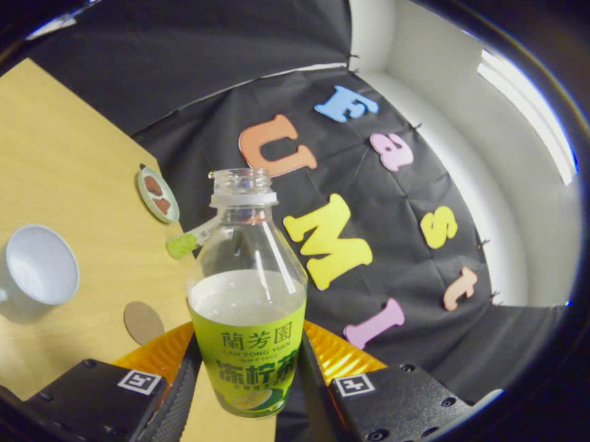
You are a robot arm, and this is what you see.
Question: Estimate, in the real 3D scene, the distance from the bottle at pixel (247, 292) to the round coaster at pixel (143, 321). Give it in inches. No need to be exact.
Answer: The direct distance between the bottle at pixel (247, 292) and the round coaster at pixel (143, 321) works out to 10 inches.

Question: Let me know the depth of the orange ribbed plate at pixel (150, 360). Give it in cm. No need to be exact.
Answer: The camera sees the orange ribbed plate at pixel (150, 360) at a depth of 7 centimeters.

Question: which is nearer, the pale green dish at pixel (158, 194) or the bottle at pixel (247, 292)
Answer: Between the bottle at pixel (247, 292) and the pale green dish at pixel (158, 194), the nearer to the camera turns out to be the bottle.

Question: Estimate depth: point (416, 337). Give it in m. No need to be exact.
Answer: The camera is separated from point (416, 337) by 0.78 meters.

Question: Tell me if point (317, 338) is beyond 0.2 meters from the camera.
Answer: No

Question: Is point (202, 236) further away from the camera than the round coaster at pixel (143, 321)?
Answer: Yes

